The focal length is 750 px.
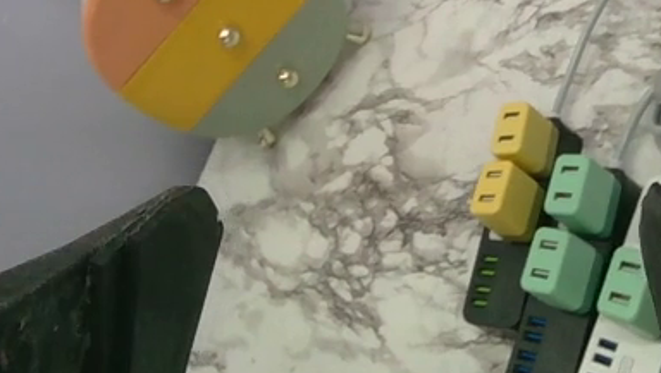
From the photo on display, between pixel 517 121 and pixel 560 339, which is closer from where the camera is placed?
pixel 560 339

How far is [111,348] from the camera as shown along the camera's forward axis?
115 mm

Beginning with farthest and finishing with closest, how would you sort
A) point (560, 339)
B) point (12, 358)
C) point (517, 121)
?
point (517, 121) > point (560, 339) > point (12, 358)

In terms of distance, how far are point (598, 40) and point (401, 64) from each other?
22.0cm

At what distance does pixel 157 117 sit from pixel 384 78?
0.223m

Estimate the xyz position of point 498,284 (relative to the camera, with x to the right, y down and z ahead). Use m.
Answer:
(0.116, 0.067, 0.512)

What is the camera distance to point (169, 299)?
0.443 feet

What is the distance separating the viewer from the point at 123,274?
11.7cm

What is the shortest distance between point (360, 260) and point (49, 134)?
1.278 feet

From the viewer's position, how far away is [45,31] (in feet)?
2.741

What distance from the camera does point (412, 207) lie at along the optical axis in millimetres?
647

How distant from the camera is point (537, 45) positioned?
0.617m

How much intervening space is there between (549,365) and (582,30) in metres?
0.283

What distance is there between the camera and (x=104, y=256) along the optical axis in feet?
0.370

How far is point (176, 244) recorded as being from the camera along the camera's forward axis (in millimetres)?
138

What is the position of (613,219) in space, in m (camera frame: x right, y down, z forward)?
(0.180, 0.022, 0.459)

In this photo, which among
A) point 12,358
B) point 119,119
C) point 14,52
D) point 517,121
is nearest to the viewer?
point 12,358

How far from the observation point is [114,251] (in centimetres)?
11.6

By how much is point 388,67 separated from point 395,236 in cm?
19.3

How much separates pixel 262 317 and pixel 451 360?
0.228 m

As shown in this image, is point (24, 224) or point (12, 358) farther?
point (24, 224)

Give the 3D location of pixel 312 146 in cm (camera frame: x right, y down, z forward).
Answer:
(-1.6, -4.2, 78.5)

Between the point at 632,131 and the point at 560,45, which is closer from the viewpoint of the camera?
the point at 632,131
